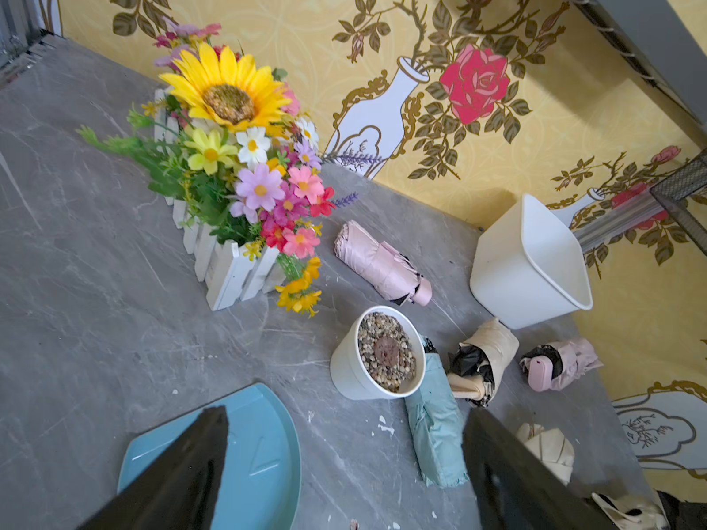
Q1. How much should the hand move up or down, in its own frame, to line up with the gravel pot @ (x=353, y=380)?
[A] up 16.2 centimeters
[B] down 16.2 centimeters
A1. [B]

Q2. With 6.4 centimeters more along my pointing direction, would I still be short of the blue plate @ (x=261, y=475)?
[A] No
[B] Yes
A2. [B]

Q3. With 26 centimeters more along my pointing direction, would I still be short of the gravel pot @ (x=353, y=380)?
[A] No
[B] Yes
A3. [A]

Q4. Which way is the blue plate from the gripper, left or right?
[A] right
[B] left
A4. [B]

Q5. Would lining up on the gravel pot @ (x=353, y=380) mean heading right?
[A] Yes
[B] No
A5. [A]

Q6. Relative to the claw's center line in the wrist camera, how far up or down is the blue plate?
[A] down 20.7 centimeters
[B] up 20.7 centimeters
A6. [A]

